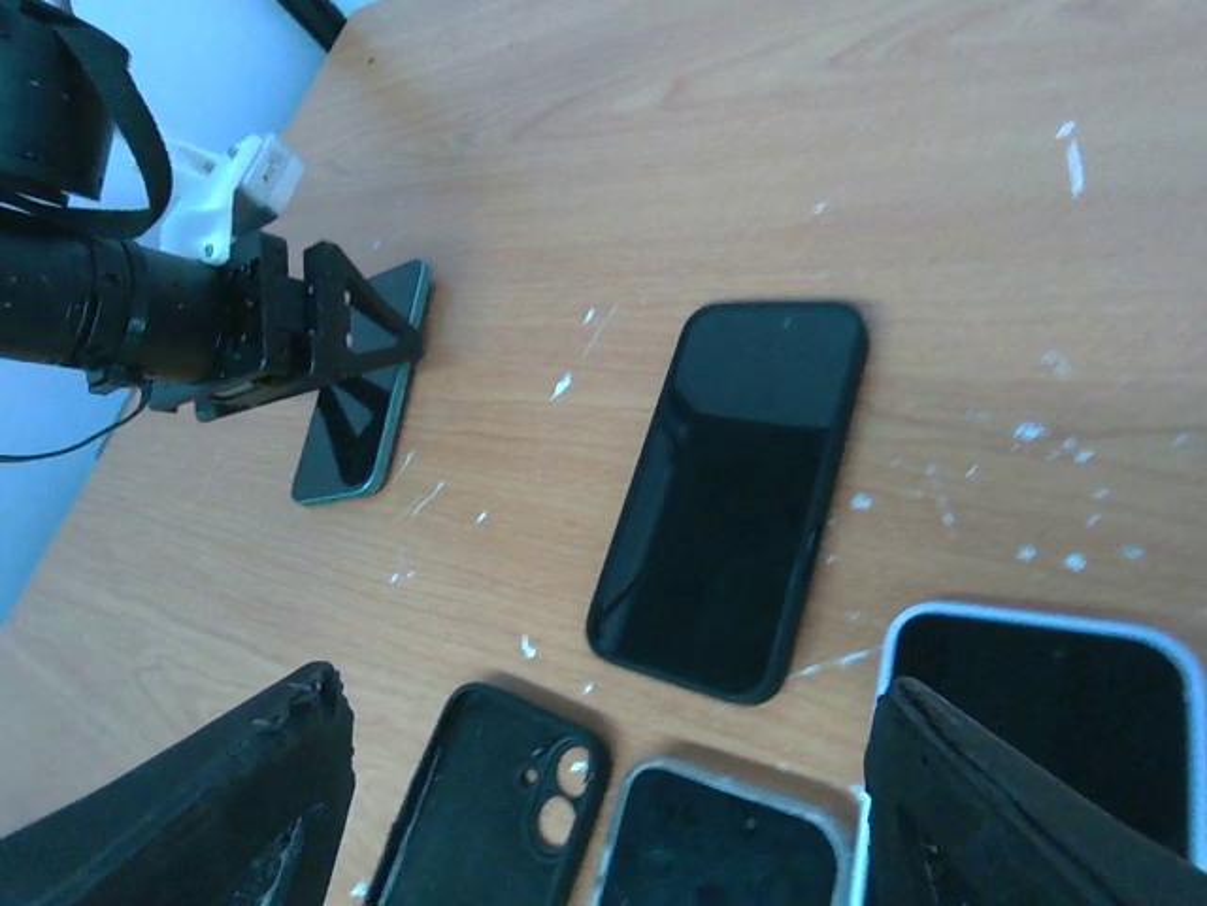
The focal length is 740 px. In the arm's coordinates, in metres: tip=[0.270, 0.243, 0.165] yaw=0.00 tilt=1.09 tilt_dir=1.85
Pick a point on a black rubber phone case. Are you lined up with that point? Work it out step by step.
Black rubber phone case: pixel (466, 844)
Spot straight below the gripper: (872, 799)
Offset right in the picture ≈ -0.145 m
Offset up in the picture ≈ -0.008 m
Picture right, in the arm's axes = (cos(yaw), sin(yaw)) = (cos(0.00), sin(0.00)) = (1.000, 0.000)
Picture up, in the arm's axes = (-sin(yaw), cos(yaw)) = (0.000, 1.000)
Move = offset right × picture right + offset up × picture up = -0.145 × (1.000, 0.000) + (-0.008) × (0.000, 1.000) = (-0.145, -0.008) m
New position = tip + move = (0.270, 0.243) + (-0.145, -0.008) = (0.125, 0.235) m
Distance to move = √((-0.145)² + (-0.008)²) = 0.145 m
Lined up (within 0.02 m)? 0.145 ≥ 0.02, so no
